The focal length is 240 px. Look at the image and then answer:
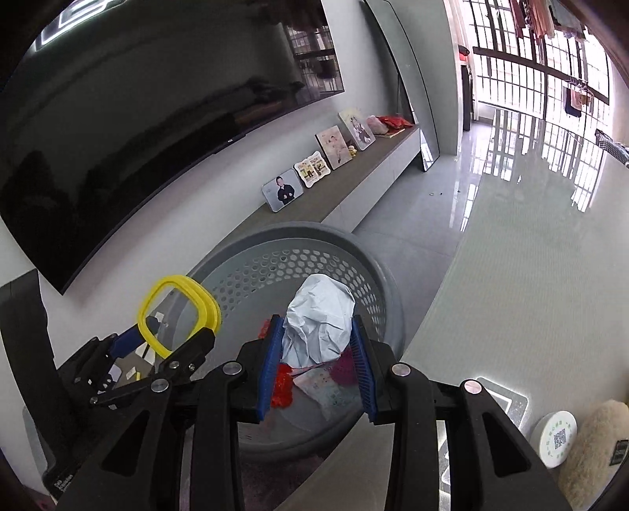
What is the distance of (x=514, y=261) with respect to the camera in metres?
0.16

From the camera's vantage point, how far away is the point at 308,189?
984mm

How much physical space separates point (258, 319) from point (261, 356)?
283 mm

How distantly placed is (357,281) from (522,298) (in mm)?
172

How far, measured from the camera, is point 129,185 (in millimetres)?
482

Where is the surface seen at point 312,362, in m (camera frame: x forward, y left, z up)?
(0.106, 0.001, -0.044)

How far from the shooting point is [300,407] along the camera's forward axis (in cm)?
36.3

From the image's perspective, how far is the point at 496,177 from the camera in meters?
0.24

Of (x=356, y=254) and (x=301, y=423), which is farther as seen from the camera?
(x=301, y=423)

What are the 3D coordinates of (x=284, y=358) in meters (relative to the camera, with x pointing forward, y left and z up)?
(0.107, 0.014, -0.042)

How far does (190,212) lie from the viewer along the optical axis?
0.74 meters

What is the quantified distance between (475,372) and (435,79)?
2.15m

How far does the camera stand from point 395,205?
1.41m

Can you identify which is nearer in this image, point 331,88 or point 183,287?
point 183,287

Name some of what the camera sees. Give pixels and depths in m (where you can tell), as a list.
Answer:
- green code label (554, 436)
- glossy pale table (550, 255)
- wall-mounted television (157, 98): 0.436 m
- fuzzy cream ball (594, 452)

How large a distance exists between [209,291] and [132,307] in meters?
0.62

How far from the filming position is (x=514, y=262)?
155 mm

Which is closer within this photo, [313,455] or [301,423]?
[313,455]
